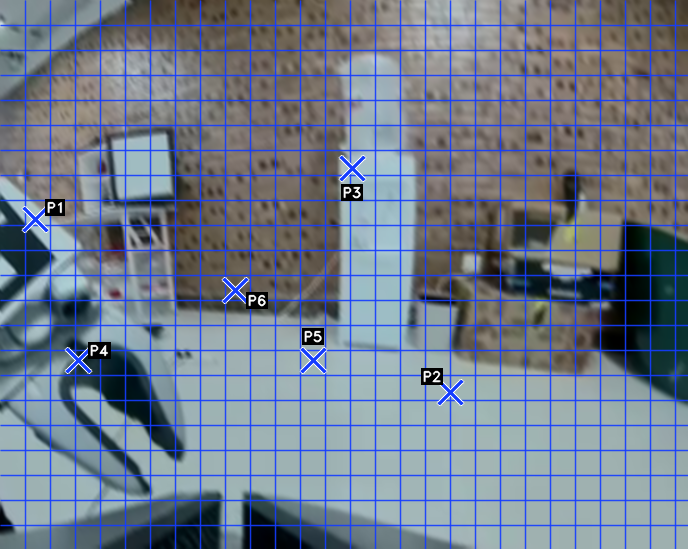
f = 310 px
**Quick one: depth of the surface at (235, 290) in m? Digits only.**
1.97

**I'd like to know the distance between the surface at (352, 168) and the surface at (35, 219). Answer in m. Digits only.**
1.28

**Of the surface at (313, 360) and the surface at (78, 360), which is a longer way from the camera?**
surface at (313, 360)

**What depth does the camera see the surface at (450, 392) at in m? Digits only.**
1.09

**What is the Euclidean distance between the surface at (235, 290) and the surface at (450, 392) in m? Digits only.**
1.44

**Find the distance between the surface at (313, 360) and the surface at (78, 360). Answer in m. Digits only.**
1.18

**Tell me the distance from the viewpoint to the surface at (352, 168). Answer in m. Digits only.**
1.32

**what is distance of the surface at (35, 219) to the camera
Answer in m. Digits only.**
0.12

